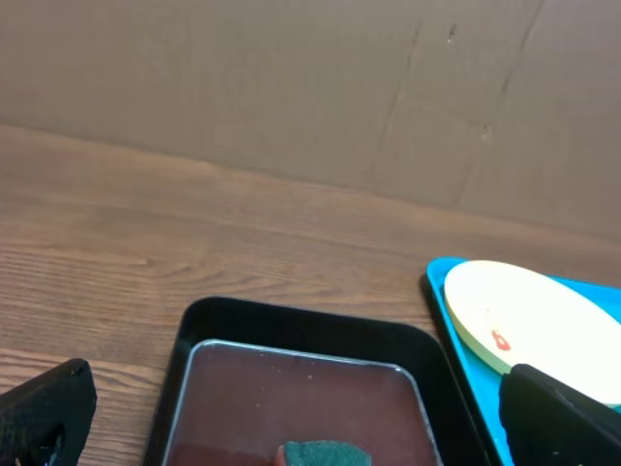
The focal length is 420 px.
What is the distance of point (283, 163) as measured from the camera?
24.03 inches

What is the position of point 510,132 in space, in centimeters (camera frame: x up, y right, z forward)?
(14.3, 28.5, 60.7)

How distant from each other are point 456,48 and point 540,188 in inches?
10.23

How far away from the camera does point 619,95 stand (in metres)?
0.59

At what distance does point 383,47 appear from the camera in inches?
21.29

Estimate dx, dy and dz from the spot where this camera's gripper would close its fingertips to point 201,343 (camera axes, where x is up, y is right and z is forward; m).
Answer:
(-0.046, -0.076, 0.208)

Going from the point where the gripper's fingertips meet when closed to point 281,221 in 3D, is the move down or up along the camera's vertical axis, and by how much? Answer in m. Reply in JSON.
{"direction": "up", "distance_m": 0.047}

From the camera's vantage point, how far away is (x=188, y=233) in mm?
433

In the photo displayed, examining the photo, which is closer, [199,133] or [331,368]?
[331,368]

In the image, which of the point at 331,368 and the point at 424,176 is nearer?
the point at 331,368

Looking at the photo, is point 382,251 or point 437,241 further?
point 437,241

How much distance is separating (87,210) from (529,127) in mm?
586

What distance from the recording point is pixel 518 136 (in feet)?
2.00

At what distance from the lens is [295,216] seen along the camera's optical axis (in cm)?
51.8

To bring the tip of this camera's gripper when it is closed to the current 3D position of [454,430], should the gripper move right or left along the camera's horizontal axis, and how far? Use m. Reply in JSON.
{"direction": "right", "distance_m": 0.099}

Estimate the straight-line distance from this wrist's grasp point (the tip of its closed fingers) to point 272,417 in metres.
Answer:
0.20

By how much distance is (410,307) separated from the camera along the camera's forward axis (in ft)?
1.36

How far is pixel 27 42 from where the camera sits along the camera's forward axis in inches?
20.12

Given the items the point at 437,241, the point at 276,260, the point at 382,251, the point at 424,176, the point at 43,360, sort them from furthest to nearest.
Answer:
the point at 424,176, the point at 437,241, the point at 382,251, the point at 276,260, the point at 43,360

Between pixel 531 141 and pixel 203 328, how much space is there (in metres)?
0.55

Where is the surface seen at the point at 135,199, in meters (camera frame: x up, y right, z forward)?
(0.037, -0.196, 0.464)

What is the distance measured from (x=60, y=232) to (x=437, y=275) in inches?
15.08

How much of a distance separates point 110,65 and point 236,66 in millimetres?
161

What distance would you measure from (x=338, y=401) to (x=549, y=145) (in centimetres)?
52.5

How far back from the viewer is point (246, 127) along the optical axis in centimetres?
58.0

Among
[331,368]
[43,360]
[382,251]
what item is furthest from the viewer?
[382,251]

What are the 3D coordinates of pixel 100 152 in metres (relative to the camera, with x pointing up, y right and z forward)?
(0.108, -0.280, 0.551)
